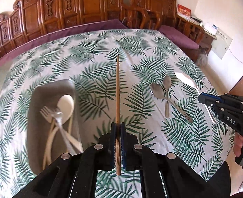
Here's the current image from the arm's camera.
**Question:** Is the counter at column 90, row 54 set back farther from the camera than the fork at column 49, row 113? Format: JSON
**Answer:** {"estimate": true}

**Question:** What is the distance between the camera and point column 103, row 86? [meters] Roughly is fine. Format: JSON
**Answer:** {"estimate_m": 0.29}

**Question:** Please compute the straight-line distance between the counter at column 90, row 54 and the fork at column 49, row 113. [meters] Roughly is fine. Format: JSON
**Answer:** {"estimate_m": 0.27}

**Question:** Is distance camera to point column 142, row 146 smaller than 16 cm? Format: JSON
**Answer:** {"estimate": true}

